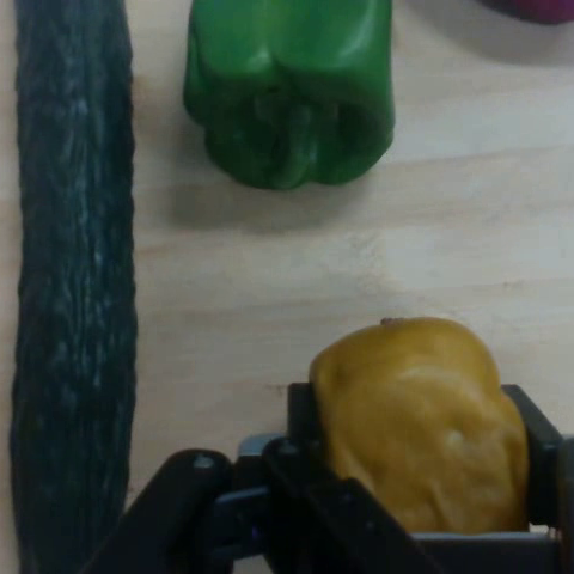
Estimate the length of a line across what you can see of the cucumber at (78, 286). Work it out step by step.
Actual span ≈ 3.4 cm
Edges: (18, 286), (134, 287)
Span in the image = √((134 − 18)² + (287 − 286)²) = 116 px
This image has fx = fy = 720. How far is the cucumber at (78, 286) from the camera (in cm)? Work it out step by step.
Distance = focal length × actual span / span in the image = 720 × 3.4 / 116 = 21.1 cm
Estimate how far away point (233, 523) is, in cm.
12.7
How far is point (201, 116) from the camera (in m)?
0.218
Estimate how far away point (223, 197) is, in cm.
25.6
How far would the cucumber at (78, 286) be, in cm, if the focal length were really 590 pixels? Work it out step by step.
Distance = focal length × actual span / span in the image = 590 × 3.4 / 116 = 17.3 cm
